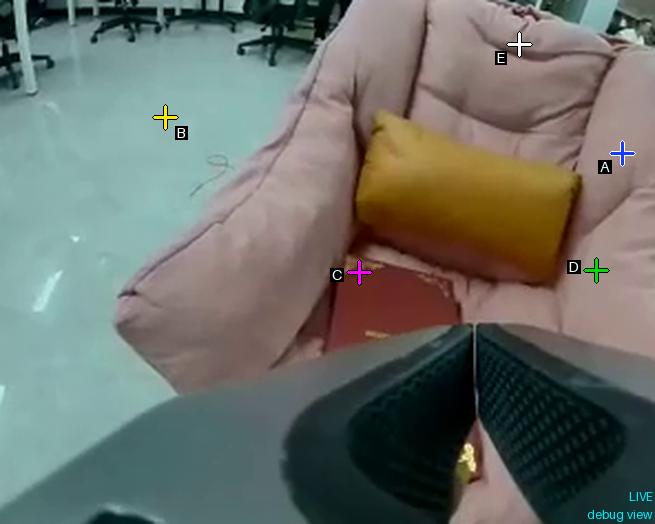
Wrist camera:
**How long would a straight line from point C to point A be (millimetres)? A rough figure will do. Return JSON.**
{"answer_mm": 458}

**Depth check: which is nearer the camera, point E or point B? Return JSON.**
{"answer": "point E"}

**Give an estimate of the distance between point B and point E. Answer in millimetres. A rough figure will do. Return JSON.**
{"answer_mm": 1872}

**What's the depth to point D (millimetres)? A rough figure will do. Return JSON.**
{"answer_mm": 371}

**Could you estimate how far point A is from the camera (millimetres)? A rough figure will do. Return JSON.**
{"answer_mm": 366}

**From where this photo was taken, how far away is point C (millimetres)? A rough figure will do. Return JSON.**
{"answer_mm": 462}

